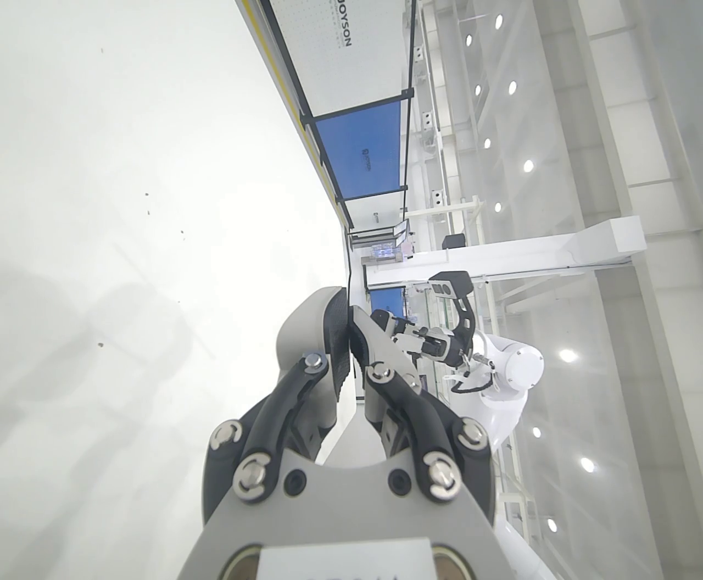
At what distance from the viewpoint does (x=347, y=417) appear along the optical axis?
604 millimetres

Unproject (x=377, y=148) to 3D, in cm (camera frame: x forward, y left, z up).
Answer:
(238.1, -29.1, 152.0)

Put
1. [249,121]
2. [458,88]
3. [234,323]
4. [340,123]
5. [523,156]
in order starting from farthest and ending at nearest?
[458,88]
[523,156]
[340,123]
[249,121]
[234,323]

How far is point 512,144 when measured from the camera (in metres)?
3.945

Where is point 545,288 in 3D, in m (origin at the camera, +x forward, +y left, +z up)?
(3.696, -2.970, 0.279)

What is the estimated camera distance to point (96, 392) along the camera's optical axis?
4.50 inches

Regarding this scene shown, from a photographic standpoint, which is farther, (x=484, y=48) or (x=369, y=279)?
(x=484, y=48)

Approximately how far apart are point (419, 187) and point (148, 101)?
5610 mm

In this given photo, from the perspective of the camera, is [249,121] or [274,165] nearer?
[249,121]

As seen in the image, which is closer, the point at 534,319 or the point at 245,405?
the point at 245,405

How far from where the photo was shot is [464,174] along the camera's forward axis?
16.390ft

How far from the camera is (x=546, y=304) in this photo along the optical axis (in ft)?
12.056

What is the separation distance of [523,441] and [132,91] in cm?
574.0

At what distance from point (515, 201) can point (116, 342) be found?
16.880 feet

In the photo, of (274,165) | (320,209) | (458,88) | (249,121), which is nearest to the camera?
(249,121)

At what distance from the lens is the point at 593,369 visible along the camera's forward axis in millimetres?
2980

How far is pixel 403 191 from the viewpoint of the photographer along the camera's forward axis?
2.842 metres

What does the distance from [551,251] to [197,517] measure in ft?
12.405

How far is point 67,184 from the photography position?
0.109m

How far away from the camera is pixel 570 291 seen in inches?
129.03

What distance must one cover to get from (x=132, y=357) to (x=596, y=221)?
14.489 feet

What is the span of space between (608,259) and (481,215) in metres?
2.740

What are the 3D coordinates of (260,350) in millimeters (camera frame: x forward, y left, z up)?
(262, 93, -47)
